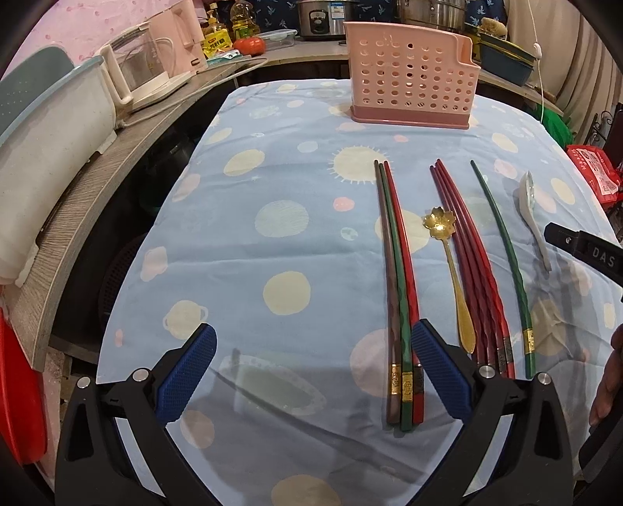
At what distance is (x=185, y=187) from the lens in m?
0.265

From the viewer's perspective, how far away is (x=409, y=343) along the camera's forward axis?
0.455 ft

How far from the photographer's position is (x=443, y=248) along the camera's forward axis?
6.91 inches

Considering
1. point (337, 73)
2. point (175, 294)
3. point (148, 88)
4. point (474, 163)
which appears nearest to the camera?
point (175, 294)

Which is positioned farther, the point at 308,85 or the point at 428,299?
the point at 308,85

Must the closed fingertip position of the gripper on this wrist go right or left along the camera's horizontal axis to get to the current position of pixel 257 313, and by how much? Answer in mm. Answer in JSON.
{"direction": "left", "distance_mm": 39}

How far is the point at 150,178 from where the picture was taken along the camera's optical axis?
1.588ft

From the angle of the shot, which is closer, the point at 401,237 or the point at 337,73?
the point at 401,237

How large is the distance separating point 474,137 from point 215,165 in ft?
1.200

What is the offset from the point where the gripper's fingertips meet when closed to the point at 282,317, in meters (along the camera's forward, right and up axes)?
(0.031, -0.020, -0.011)

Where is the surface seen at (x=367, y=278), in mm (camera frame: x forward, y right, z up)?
(170, 40, -19)

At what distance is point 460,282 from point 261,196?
7.73 inches

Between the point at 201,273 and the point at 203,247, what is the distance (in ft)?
0.089

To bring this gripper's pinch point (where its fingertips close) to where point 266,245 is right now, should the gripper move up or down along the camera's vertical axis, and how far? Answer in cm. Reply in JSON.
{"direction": "up", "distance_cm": 4.1}

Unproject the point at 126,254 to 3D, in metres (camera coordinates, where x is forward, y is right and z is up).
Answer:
(0.481, -0.477, -0.006)

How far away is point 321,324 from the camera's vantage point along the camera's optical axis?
15.6 centimetres

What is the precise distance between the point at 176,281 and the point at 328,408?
0.535 ft

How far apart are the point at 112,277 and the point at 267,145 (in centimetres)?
52.5

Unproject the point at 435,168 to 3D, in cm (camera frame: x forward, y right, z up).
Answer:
(22.5, 13.5, 9.2)

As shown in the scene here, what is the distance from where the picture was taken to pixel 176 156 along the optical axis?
48.0 cm

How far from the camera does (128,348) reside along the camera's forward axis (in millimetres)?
161

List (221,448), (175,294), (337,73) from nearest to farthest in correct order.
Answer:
(221,448) → (175,294) → (337,73)

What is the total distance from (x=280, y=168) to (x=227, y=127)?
0.586ft

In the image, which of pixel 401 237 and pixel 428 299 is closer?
pixel 428 299

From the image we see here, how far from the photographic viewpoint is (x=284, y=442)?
0.377ft

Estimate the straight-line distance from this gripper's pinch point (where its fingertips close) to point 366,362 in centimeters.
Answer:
5.0

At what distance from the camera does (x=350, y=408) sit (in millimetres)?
123
